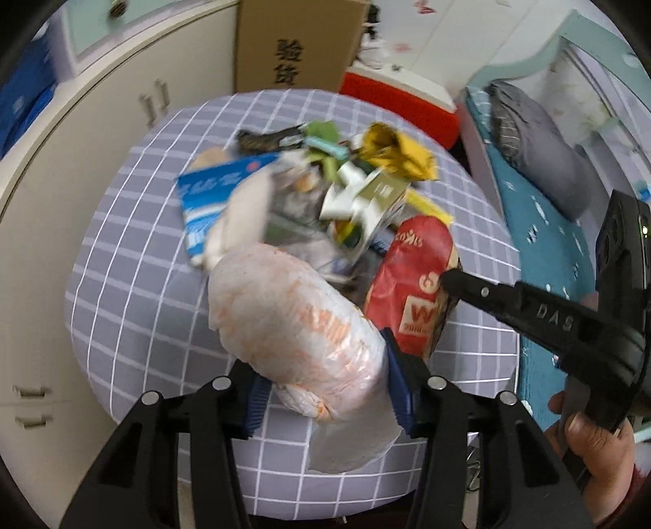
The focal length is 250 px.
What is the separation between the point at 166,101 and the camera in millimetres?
451

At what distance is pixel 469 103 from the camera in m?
1.128

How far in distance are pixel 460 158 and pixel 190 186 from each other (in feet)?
5.644

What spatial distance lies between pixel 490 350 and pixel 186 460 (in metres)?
0.351

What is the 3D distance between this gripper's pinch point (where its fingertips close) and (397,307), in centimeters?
6.1

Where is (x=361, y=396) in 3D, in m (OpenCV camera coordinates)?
(0.013, 0.048, 0.088)

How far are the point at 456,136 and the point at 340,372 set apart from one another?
1.625 m

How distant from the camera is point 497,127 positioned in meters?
0.935

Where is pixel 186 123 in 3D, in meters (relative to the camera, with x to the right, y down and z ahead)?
(-0.193, -0.203, 0.259)

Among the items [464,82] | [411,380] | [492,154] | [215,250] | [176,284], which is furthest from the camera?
[464,82]

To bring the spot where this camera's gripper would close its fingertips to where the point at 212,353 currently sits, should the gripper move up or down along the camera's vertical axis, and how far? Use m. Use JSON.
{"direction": "down", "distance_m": 0.034}

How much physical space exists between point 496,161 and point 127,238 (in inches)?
53.45

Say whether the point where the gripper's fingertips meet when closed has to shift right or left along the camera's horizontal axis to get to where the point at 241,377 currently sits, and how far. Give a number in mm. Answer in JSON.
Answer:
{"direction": "left", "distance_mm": 30}

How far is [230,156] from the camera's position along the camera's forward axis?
10.05 inches

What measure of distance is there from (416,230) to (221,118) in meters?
0.293

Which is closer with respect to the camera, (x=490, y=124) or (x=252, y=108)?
(x=252, y=108)

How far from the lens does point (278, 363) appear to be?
0.257ft

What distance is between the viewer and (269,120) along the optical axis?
0.288 m

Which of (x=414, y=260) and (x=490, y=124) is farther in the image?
(x=490, y=124)

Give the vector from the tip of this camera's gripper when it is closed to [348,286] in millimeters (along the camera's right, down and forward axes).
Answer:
(18, -22, 87)

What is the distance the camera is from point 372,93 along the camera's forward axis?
1086 mm

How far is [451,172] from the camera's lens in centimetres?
33.9

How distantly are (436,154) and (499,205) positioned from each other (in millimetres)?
767

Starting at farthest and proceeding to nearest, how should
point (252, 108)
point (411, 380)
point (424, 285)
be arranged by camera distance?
point (252, 108)
point (424, 285)
point (411, 380)

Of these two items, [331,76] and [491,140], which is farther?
[491,140]

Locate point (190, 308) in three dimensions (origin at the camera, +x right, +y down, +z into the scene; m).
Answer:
(-0.121, 0.032, 0.195)

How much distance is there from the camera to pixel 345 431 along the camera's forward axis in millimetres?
91
